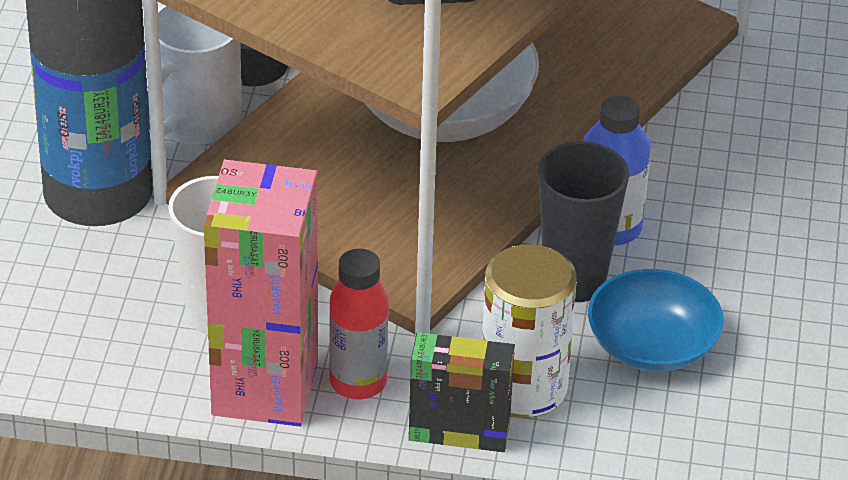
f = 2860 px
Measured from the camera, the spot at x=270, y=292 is 2.02 meters away.
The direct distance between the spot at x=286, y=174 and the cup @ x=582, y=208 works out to 0.24 meters.
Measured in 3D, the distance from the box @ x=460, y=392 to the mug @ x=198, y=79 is 0.39 meters.
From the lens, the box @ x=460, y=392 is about 2.06 meters away.
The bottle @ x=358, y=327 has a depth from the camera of 2.08 meters.
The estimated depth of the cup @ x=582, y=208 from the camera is 2.14 meters.
